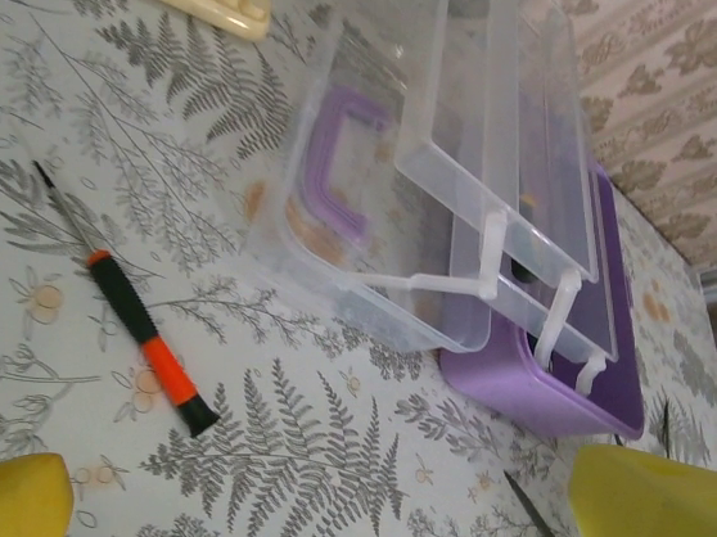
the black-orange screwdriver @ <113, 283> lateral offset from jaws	left by 9 centimeters
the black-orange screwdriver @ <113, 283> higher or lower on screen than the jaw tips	higher
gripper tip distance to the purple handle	34 centimeters
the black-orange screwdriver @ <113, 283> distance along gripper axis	13 centimeters
